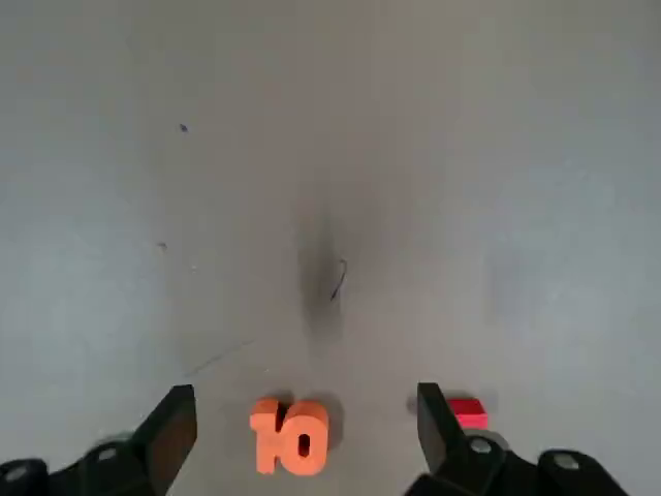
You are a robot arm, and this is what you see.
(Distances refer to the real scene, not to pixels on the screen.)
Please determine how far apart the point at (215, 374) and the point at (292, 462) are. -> 61mm
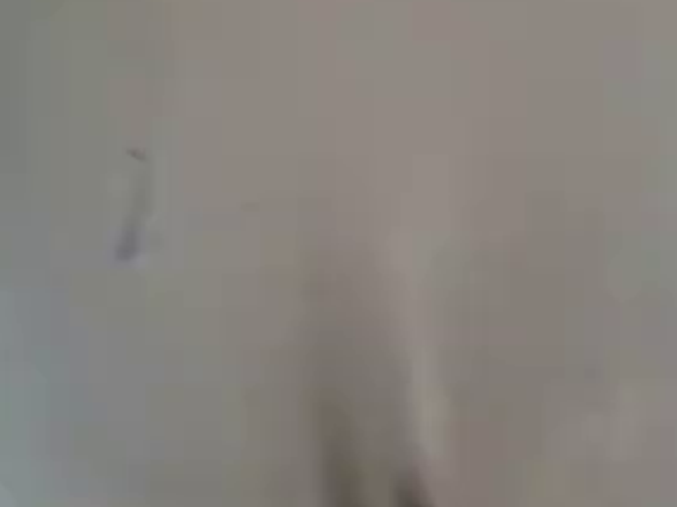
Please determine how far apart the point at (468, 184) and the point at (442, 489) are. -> 59mm
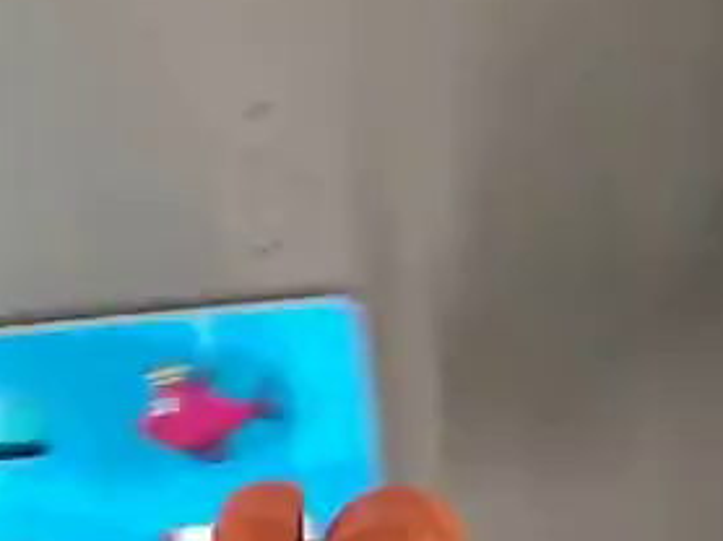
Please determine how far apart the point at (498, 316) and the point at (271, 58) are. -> 70mm
